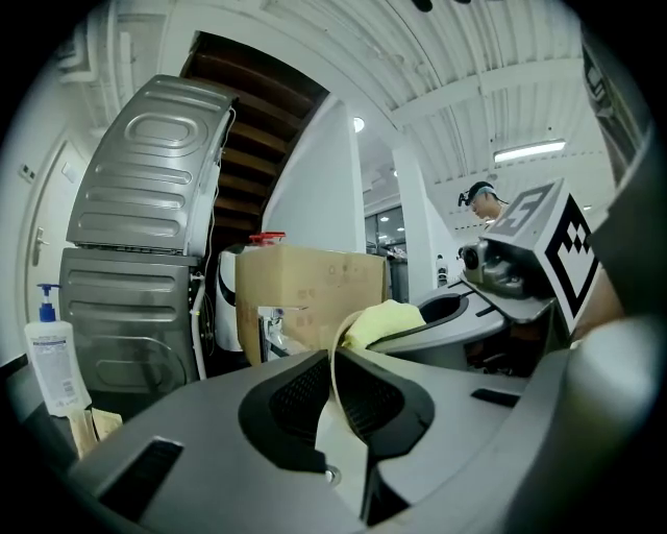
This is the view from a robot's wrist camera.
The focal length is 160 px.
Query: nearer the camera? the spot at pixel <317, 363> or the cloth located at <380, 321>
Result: The spot at pixel <317, 363>
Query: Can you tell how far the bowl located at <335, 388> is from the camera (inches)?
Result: 3.9 in
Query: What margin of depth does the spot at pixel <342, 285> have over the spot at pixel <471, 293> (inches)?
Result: 16.4 in
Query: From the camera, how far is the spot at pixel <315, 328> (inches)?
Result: 17.3 in
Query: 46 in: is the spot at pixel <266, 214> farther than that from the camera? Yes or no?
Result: Yes
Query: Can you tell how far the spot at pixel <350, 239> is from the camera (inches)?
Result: 37.5 in
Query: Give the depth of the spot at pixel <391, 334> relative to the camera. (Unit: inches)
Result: 4.5 in
